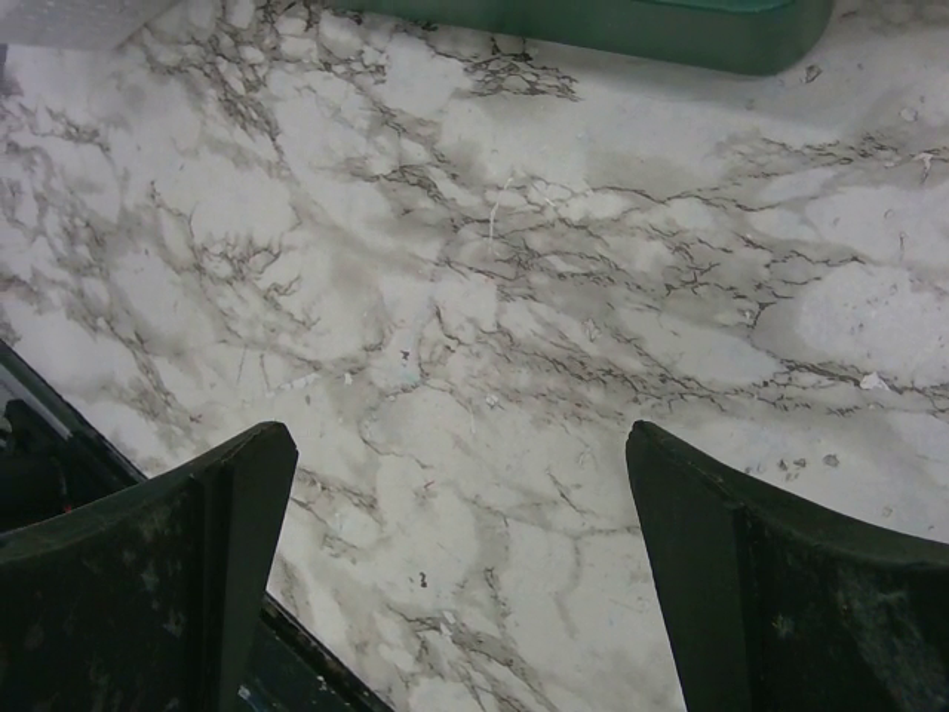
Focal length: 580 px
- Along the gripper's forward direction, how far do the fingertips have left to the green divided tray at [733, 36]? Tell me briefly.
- Roughly 5.6 in.
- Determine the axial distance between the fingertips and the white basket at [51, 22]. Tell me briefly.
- Estimated 13.5 in.
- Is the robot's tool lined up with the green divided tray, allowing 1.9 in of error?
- no
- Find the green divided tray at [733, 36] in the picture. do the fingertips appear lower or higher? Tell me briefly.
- In the picture, the fingertips appear lower than the green divided tray at [733, 36].
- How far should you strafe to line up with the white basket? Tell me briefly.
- Something like 11.0 in to the left.
